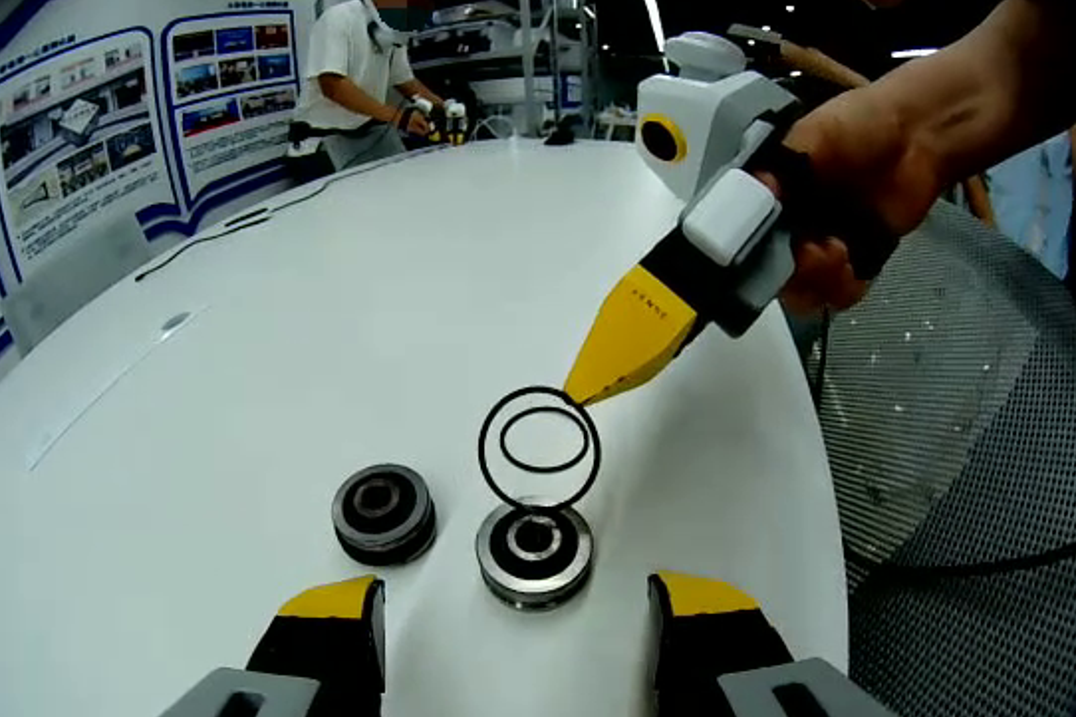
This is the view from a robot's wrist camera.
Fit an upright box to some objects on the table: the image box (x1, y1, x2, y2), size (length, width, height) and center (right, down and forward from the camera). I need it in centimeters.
metal bearing: [332, 465, 435, 566]; [4.1, 4.0, 2.1]; [-6.2, 6.6, 15.4] cm

